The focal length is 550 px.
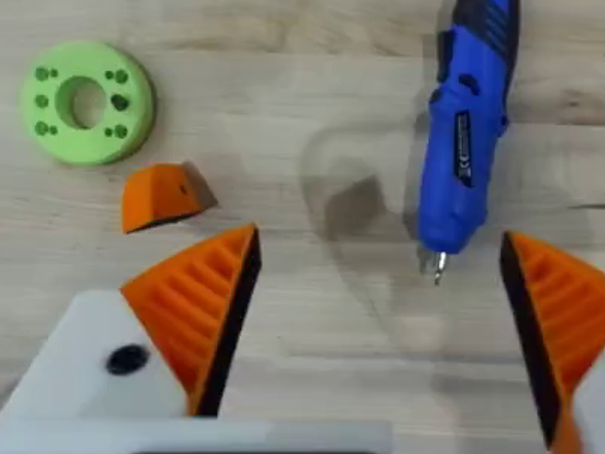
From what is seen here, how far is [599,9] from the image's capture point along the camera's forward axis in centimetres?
37.0

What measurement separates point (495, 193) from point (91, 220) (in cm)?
30.5

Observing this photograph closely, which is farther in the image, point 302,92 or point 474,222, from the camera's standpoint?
point 302,92

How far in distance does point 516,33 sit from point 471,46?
3.4 centimetres

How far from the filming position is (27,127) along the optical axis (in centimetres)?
41.9

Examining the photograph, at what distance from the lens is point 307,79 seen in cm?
40.6

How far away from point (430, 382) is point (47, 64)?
0.36 m

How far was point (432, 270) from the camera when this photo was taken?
40.9cm

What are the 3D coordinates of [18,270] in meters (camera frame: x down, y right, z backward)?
(0.033, -0.215, -0.454)

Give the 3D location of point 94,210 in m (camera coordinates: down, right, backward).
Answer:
(-0.013, -0.156, -0.440)

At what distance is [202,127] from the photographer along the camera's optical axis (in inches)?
16.59

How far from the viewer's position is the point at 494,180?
393 millimetres

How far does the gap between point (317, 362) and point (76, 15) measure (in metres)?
0.32

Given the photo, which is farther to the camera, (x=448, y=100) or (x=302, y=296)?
(x=302, y=296)

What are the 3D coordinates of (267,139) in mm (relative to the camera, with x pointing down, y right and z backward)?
(-65, -25, -415)

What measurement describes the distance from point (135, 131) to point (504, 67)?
261 millimetres

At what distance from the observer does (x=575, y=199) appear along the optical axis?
0.39 metres

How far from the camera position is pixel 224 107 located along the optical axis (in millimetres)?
417

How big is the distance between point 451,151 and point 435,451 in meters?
0.23

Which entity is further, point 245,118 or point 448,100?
point 245,118

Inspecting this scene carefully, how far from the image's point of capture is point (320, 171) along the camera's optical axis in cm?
41.2
